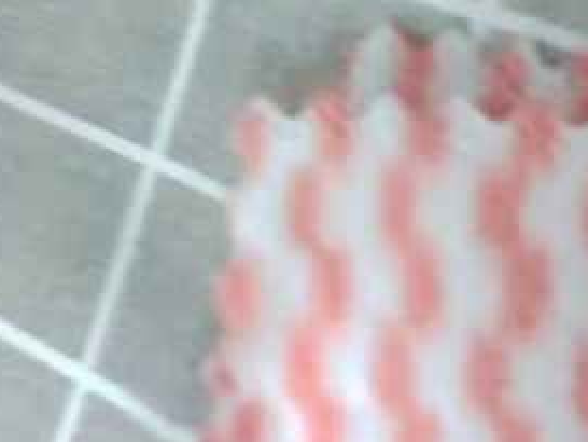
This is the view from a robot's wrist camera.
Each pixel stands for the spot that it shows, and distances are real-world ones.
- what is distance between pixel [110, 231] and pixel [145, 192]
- roughly 1.0 centimetres
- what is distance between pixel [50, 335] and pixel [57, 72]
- roughly 4.5 centimetres
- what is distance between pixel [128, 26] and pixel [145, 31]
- roughly 0.4 centimetres
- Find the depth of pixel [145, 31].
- roughly 21.6 centimetres
